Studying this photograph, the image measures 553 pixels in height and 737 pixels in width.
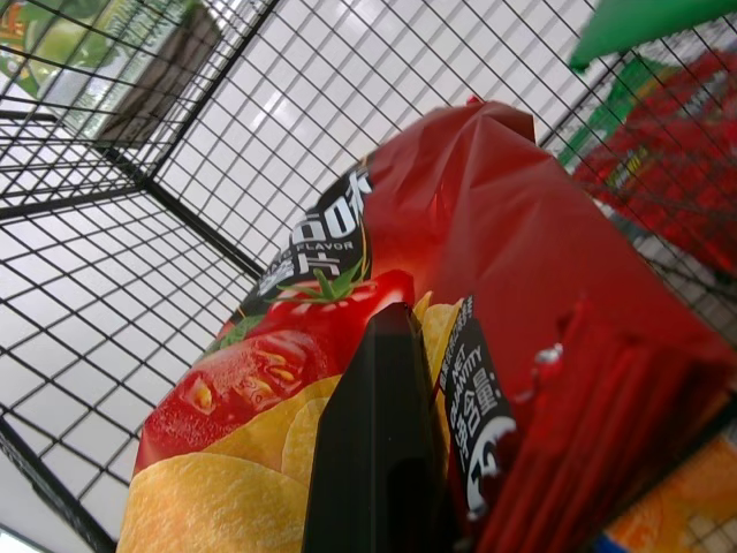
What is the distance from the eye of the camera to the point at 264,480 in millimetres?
79

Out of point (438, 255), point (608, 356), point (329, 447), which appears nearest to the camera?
point (608, 356)

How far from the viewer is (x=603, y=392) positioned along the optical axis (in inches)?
2.06

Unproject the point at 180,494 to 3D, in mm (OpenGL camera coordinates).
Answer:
(-32, -37, -78)

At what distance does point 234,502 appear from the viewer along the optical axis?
76mm

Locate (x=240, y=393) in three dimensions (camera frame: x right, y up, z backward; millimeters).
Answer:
(-26, -24, -94)

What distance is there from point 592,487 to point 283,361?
0.066m

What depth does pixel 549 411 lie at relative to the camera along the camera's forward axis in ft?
0.189

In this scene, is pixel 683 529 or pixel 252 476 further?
pixel 683 529

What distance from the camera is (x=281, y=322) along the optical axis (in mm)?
116

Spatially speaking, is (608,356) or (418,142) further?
(418,142)

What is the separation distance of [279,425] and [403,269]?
0.050 m

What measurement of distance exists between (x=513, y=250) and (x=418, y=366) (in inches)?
0.96

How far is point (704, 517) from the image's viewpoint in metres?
0.245

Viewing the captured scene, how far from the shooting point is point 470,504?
0.208 feet

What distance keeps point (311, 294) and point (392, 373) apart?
2.18 inches

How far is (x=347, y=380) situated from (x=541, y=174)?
51 mm

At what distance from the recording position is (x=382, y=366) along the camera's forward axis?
7.5 cm

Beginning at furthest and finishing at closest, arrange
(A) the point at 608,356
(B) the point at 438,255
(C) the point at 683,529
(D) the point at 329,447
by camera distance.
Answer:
1. (C) the point at 683,529
2. (B) the point at 438,255
3. (D) the point at 329,447
4. (A) the point at 608,356

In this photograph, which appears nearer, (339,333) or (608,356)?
(608,356)

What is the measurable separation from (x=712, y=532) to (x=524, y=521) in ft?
0.881

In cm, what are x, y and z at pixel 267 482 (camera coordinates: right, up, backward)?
(-1.7, -3.5, -7.9)

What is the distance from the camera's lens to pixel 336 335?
10.9cm
